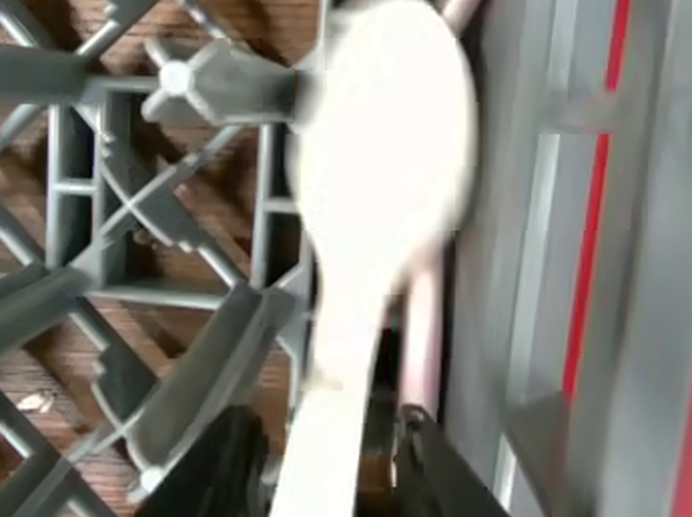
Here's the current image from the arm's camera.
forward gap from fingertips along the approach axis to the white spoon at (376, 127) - 0.058 m.
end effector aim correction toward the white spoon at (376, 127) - 0.010 m right, 0.028 m up.
